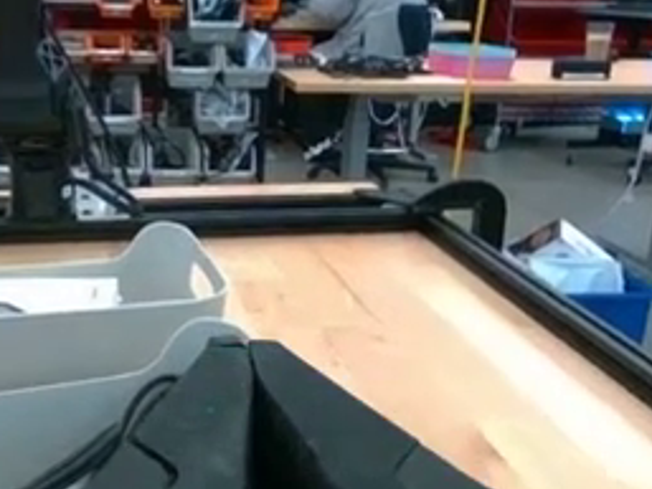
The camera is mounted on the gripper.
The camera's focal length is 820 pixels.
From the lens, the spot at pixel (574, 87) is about 236.9 cm away.
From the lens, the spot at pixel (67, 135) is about 69.1 cm away.
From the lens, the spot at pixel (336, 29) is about 347.1 cm away.
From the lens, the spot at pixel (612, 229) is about 321.4 cm away.
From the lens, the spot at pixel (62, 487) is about 36.4 cm away.
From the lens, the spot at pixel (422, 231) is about 80.6 cm away.
